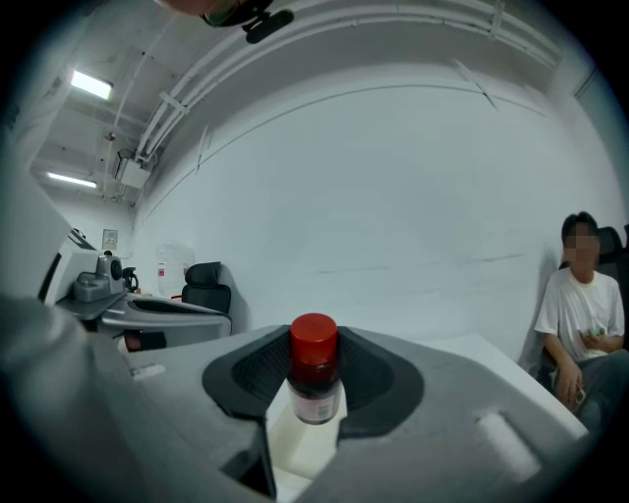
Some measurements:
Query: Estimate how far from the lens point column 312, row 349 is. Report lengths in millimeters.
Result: The camera is 92 mm from point column 312, row 349.
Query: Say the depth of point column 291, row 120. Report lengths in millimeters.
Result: Depth: 808 mm.
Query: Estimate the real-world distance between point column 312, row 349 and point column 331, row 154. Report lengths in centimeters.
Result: Roughly 83.2 cm.
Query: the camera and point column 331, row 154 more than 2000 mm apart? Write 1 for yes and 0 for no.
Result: 0
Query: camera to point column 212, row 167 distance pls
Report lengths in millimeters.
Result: Close to 1057 mm.
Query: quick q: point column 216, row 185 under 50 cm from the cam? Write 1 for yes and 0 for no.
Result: 0
